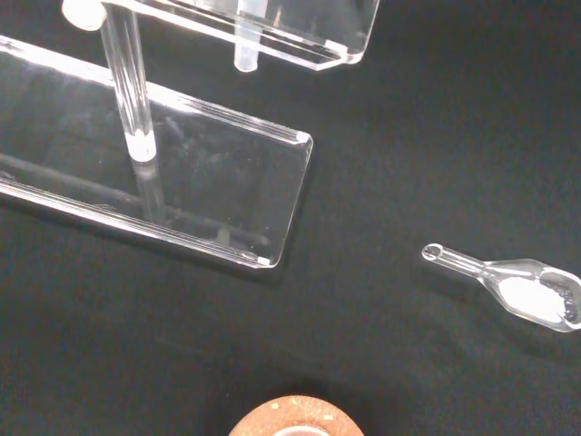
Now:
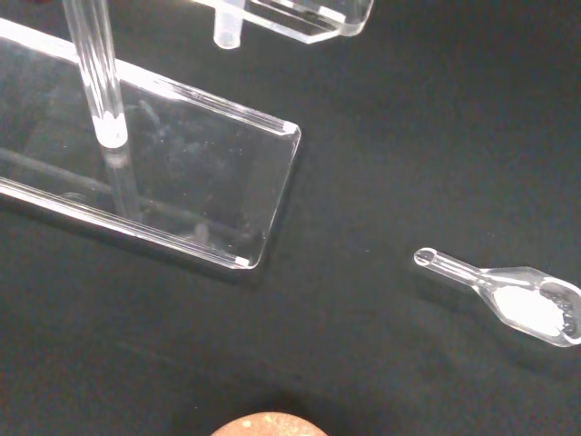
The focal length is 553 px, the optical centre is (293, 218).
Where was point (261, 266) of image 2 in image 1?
[282, 265]
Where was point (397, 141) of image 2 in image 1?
[402, 146]
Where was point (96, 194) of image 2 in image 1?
[128, 205]
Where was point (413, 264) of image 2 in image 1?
[421, 259]
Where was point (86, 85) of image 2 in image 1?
[120, 106]
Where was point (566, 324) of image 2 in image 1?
[567, 311]
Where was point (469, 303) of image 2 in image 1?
[475, 294]
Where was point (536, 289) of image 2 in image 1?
[536, 279]
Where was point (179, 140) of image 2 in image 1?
[202, 152]
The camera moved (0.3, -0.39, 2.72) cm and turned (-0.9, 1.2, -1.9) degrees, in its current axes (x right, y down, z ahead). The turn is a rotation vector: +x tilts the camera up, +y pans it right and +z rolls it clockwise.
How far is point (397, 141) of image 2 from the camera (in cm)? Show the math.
Same point in image 1: (402, 146)
Lens distortion: small
With the camera's turn undone = (402, 146) rotated by (0.9, -1.2, 1.9) degrees = (393, 141)
Shift in x = 393 − 397 = -4 px, too small to triangulate
Depth ≈ 35.4 cm
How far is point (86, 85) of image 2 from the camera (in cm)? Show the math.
Same point in image 1: (120, 106)
Lens distortion: small
With the camera's turn undone = (120, 106) rotated by (0.9, -1.2, 1.9) degrees = (111, 90)
Shift in x = 111 − 86 = 25 px
Pixels from centre = 111 − 293 = -182 px
Depth = (focal length × move right − pixels from centre × move ahead) ÷ shift = (553 × 0.3 − (-182) × 2.72) ÷ 25 = (165.9 − (-495.04)) ÷ 25 = 660.94 ÷ 25 = 26.4 cm
